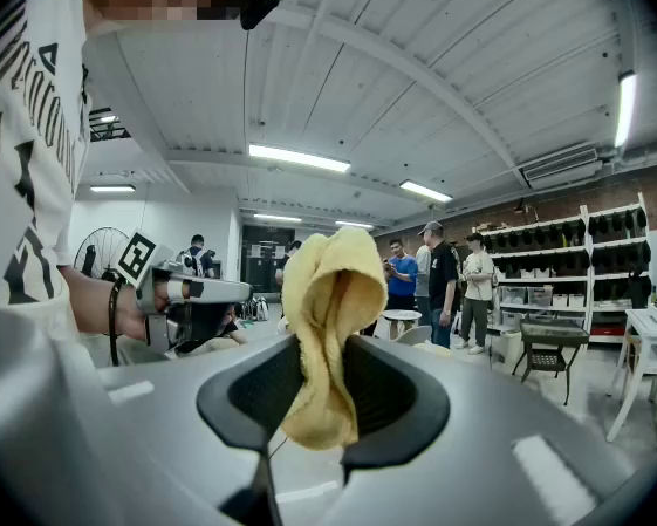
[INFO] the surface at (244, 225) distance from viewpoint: 500.2 centimetres
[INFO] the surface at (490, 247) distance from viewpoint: 269.2 centimetres
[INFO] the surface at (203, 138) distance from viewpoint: 181.9 centimetres
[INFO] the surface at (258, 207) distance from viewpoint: 437.0 centimetres
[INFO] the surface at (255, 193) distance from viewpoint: 389.1 centimetres
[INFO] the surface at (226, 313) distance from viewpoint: 24.0 centimetres
